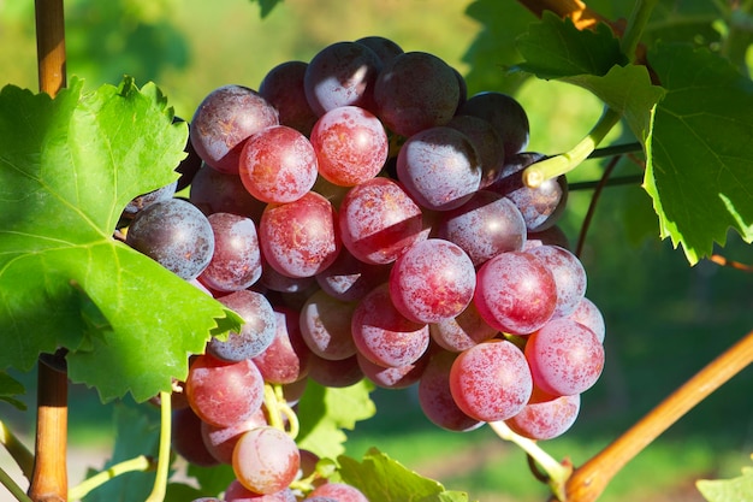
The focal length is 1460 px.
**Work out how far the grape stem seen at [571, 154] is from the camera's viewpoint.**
11.8 inches from the camera.

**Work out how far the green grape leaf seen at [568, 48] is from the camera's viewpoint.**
About 12.8 inches from the camera.

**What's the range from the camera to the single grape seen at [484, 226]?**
Around 12.5 inches.

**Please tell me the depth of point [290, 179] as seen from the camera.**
That's 12.4 inches.

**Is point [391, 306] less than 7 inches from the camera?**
nope

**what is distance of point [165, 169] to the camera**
Its depth is about 12.3 inches.

